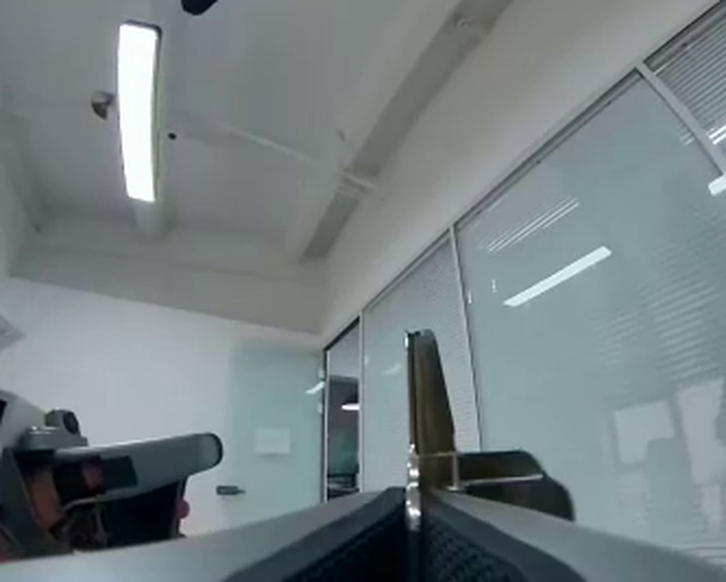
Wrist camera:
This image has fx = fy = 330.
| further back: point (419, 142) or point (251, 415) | Point (251, 415) |
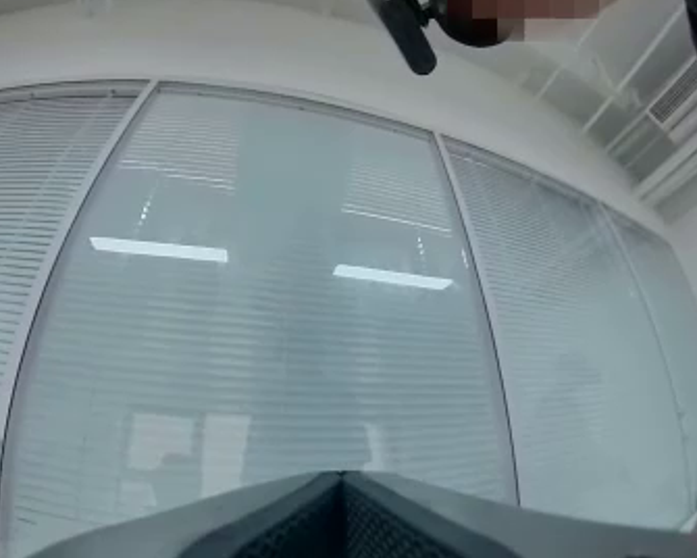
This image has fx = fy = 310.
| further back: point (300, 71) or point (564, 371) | Point (300, 71) |
